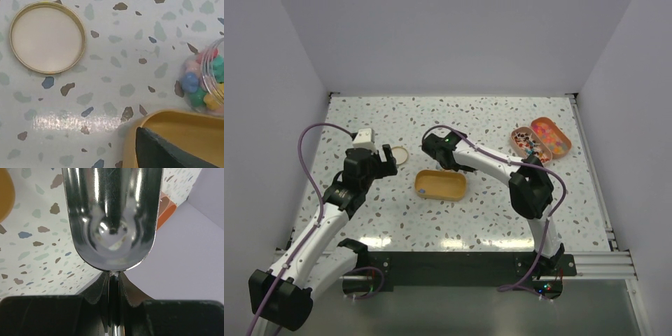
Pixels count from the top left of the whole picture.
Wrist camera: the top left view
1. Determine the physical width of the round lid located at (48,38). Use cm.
About 8.7 cm, judging by the image.
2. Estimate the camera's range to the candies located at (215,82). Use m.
It's roughly 0.331 m from the lens.
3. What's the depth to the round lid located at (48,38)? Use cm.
Roughly 34.0 cm.
